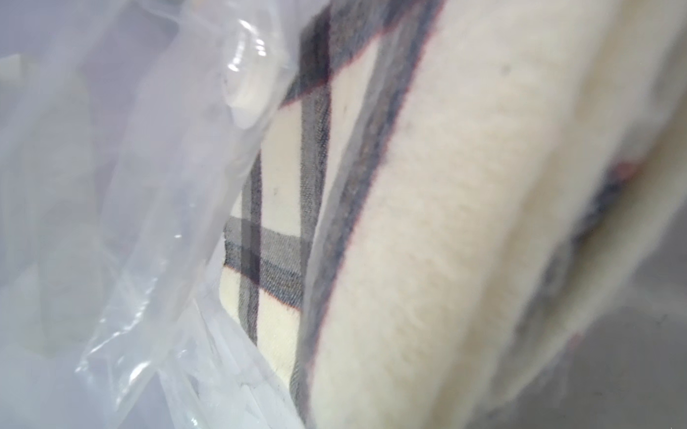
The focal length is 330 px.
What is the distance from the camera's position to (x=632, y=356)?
11.2 centimetres

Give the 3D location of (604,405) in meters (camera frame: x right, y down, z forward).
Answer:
(0.097, 0.066, 0.118)

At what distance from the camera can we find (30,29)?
1.641 ft

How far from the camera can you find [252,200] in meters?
0.305

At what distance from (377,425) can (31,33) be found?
2.293 ft

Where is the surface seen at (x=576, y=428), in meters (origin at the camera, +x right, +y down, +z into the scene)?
(0.091, 0.078, 0.125)

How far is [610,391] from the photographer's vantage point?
11.7 cm

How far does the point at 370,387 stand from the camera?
0.250ft

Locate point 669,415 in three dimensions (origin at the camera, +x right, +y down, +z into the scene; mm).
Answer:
(108, 62, 105)

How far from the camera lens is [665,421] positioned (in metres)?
0.106

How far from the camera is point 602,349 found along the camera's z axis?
0.119m

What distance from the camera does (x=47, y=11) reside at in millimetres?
511

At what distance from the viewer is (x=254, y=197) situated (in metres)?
0.302
